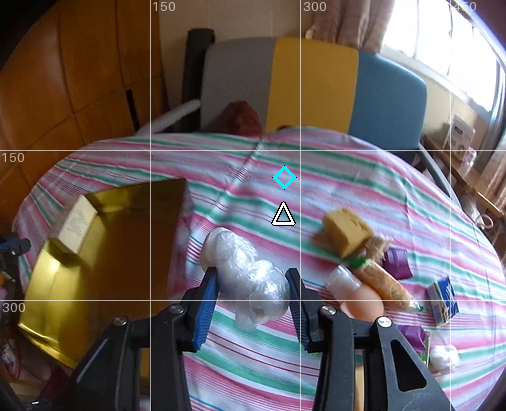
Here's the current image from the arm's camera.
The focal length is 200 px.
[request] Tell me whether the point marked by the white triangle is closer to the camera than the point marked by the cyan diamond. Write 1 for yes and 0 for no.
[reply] 1
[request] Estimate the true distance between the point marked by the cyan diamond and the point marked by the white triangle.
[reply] 9.5 cm
